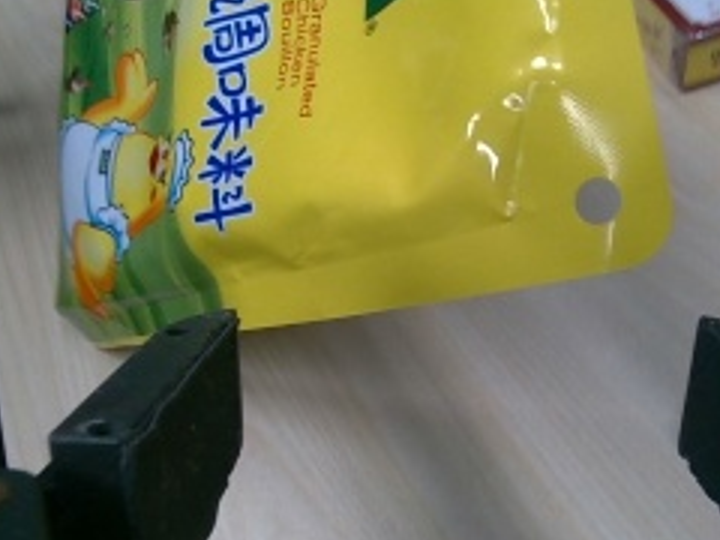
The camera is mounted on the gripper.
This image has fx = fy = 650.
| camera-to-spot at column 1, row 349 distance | 24 cm |
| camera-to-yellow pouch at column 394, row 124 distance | 13 cm |
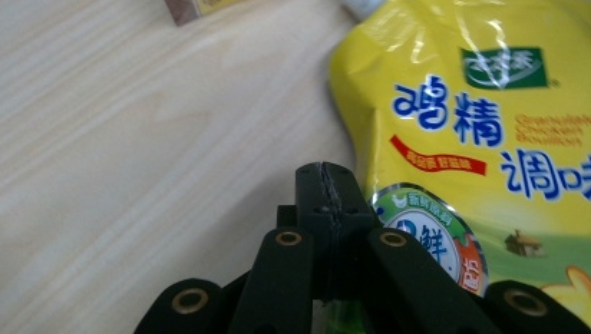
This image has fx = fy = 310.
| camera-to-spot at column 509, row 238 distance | 9 cm |
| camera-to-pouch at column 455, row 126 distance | 12 cm |
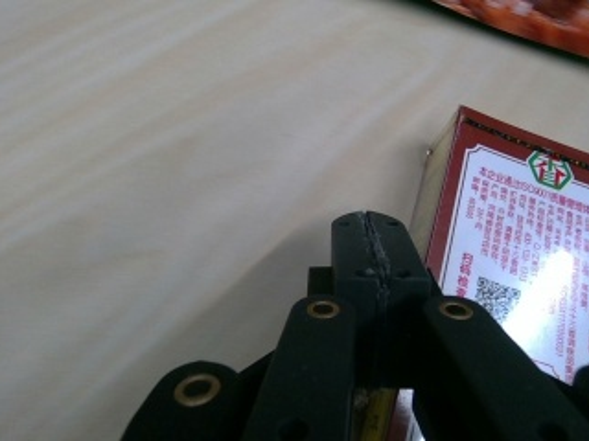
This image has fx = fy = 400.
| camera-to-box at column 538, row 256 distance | 10 cm |
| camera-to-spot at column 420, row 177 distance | 13 cm |
